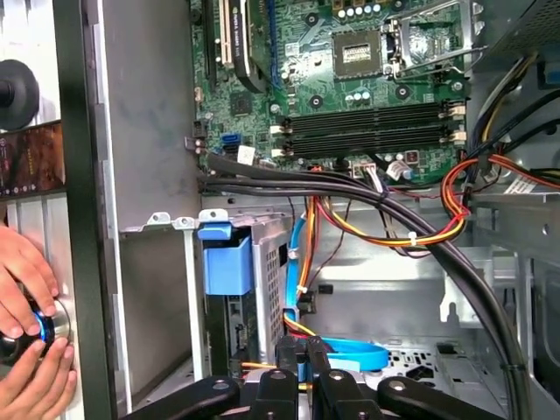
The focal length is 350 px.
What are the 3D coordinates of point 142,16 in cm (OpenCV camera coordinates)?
(-10.8, -15.4, 26.7)

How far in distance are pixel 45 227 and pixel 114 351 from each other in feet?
0.963

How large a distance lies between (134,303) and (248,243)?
4.07 inches

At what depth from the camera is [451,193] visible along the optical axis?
25.9cm

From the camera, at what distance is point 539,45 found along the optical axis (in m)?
0.245

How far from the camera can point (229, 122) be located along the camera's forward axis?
33.5 centimetres

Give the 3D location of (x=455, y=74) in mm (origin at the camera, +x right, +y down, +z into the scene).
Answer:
(146, -116, 286)

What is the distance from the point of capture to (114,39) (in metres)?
0.234

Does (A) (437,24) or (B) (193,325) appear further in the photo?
(A) (437,24)

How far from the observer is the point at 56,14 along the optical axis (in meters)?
0.190

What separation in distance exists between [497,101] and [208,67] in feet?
0.824

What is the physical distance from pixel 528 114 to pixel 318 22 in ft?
0.624

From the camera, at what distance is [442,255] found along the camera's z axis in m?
0.218

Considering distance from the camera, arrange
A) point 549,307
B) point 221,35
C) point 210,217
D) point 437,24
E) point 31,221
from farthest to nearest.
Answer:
point 31,221 > point 221,35 > point 437,24 > point 549,307 > point 210,217

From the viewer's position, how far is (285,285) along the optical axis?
26.2cm

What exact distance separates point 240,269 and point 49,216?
0.340 m

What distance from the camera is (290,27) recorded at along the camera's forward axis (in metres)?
0.318

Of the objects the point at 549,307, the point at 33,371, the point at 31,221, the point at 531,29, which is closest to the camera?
the point at 531,29

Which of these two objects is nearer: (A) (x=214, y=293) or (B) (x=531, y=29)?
(A) (x=214, y=293)

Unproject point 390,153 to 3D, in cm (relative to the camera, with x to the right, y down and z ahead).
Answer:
(9.4, -5.1, 29.5)

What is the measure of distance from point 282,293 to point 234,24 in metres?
0.203

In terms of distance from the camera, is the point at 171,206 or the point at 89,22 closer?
the point at 89,22

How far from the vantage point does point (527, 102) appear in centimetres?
28.1
